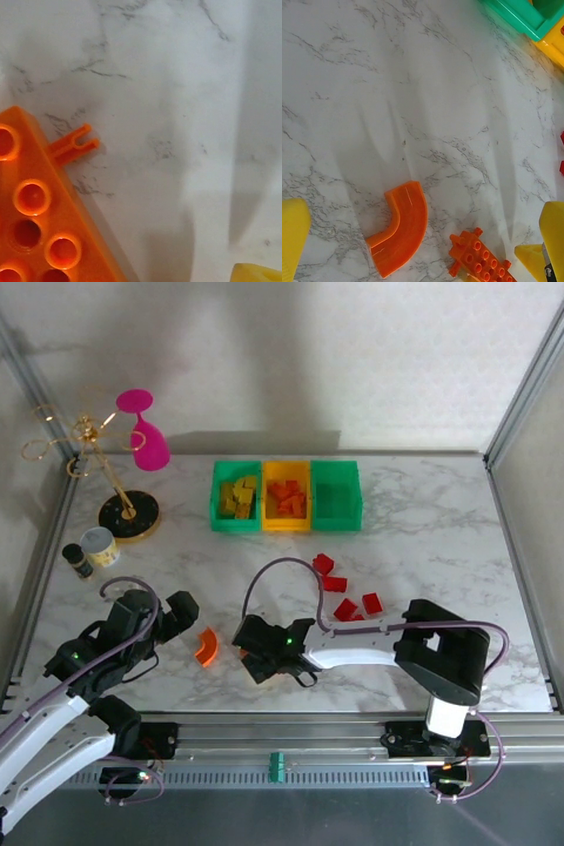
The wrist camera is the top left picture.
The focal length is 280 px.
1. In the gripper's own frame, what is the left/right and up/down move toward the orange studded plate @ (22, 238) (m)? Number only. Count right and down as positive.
-0.026, -0.022
